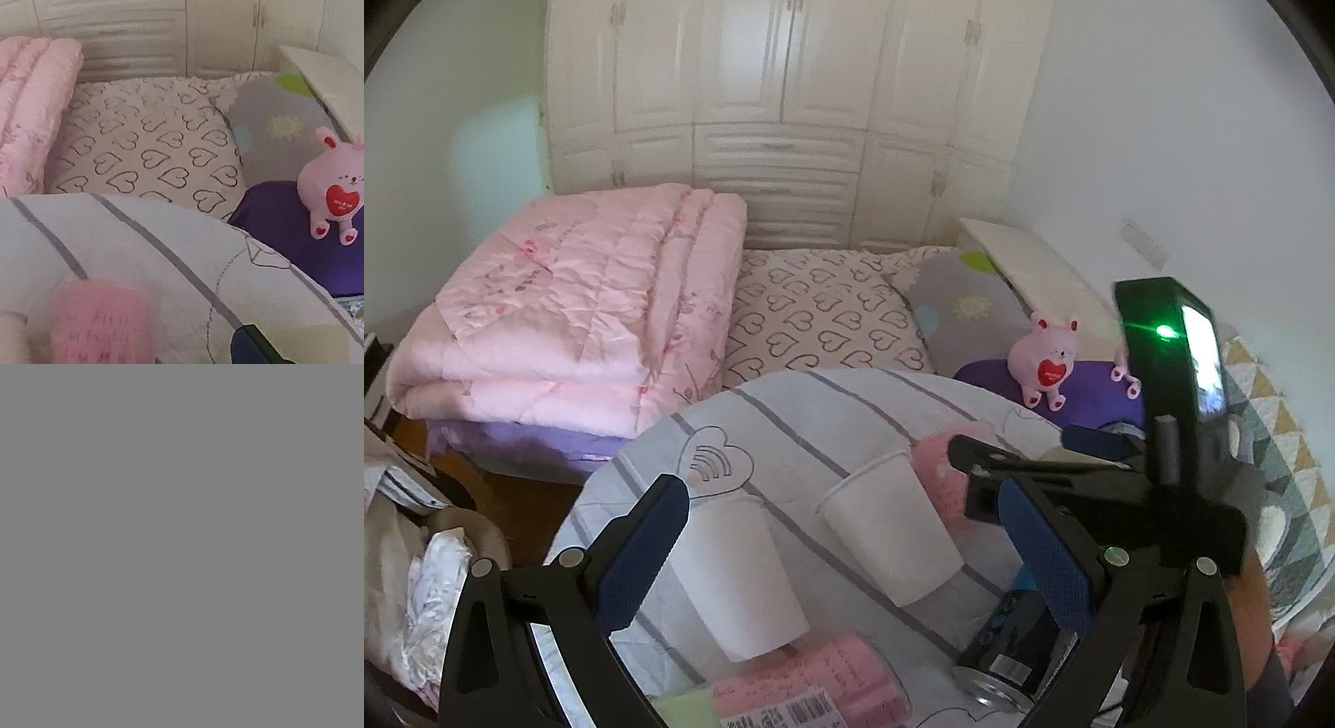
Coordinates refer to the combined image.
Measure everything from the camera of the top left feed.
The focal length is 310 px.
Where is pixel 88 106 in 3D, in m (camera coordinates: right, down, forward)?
(-0.351, -0.305, 1.152)

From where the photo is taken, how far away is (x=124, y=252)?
22.7 cm

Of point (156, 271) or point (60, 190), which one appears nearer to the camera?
point (156, 271)

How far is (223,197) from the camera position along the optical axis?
85.3cm

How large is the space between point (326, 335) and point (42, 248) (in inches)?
8.16

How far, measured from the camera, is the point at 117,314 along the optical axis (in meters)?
0.14

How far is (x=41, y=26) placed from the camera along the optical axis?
1.43 metres

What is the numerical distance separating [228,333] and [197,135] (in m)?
0.88

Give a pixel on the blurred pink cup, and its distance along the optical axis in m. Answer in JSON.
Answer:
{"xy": [101, 348], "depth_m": 0.128}

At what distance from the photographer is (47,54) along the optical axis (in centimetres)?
105.3

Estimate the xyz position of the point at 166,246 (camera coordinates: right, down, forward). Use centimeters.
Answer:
(-1.2, 4.9, 23.3)

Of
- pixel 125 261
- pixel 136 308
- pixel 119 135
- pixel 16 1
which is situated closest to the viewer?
pixel 136 308

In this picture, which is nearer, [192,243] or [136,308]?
[136,308]

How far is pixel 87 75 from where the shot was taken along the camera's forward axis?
5.513ft

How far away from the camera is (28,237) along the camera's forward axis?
0.742 ft

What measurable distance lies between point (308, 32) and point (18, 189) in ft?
5.68

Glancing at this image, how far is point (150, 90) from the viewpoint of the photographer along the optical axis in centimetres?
124.5

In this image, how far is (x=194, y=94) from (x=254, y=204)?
2.736ft
